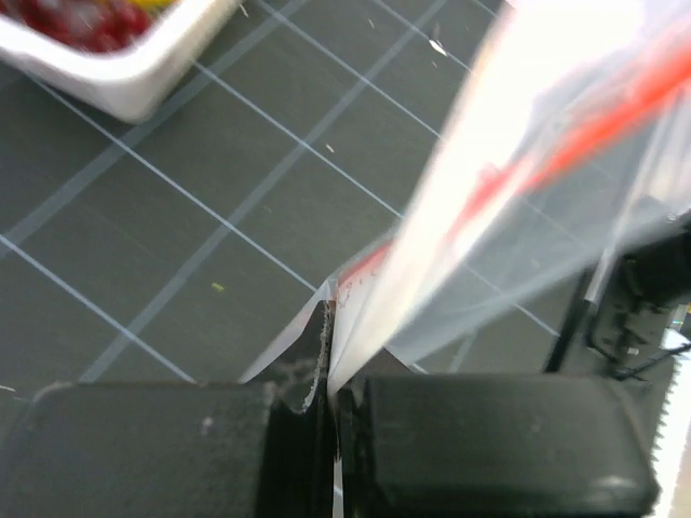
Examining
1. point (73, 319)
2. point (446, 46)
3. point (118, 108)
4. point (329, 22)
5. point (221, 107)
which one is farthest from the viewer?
point (446, 46)

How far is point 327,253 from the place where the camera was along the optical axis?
1.159 feet

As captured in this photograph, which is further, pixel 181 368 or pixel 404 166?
pixel 404 166

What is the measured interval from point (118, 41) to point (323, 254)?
8.16 inches

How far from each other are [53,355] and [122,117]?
0.611 feet

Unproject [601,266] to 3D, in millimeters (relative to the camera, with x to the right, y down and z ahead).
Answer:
(255, 5, 420)

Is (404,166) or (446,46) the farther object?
(446,46)

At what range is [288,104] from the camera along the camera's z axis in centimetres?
39.2

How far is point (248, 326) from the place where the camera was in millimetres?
318

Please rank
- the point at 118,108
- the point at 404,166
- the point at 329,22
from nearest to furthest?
the point at 118,108 < the point at 404,166 < the point at 329,22

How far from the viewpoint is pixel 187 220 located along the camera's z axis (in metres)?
0.33

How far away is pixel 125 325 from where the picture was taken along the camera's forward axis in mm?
297

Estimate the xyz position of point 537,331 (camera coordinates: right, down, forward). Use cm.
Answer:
(17.1, 6.3, 37.9)

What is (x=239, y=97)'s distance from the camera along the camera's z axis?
1.249 ft

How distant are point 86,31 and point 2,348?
0.689 feet

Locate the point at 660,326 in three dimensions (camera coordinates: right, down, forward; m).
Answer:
(0.300, 0.062, 0.401)

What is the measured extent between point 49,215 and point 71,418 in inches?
13.34

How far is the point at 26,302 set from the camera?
11.25 inches

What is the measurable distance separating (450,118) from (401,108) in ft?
0.18

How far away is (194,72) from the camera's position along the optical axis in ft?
1.24

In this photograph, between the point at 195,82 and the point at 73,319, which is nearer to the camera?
the point at 73,319

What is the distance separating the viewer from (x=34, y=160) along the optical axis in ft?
1.04

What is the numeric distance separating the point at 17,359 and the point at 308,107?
301mm
